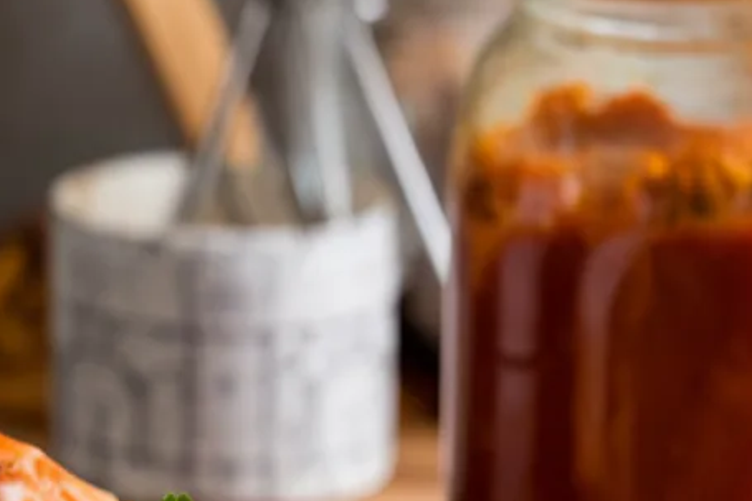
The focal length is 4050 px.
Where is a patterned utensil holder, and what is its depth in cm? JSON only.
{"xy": [220, 346], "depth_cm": 97.1}
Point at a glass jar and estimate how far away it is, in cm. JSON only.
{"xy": [688, 275], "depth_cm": 84.1}
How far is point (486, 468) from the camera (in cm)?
88.2
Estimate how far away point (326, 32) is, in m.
1.072
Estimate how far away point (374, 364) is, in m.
0.985
